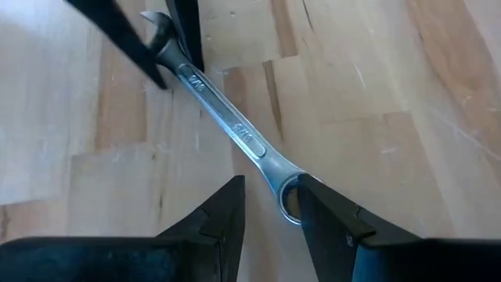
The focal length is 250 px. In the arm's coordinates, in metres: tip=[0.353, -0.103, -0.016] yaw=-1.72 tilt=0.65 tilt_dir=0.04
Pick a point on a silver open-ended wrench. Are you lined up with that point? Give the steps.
Silver open-ended wrench: pixel (280, 172)
Spot straight below the gripper: (275, 187)
Offset right in the image ≈ 0.002 m
Offset up in the image ≈ 0.004 m
Image right, in the arm's axes = (cos(yaw), sin(yaw)) = (cos(-1.72), sin(-1.72)) = (-0.149, -0.989)
Image up, in the arm's axes = (-sin(yaw), cos(yaw)) = (0.989, -0.149)
Move = offset right × image right + offset up × image up = 0.002 × (-0.149, -0.989) + 0.004 × (0.989, -0.149) = (0.004, -0.003) m
Goal = tip + move = (0.353, -0.103) + (0.004, -0.003) = (0.357, -0.106) m
Distance to move = √(0.004² + (-0.003)²) = 0.005 m
Lined up (within 0.02 m)? 0.005 < 0.02, so yes
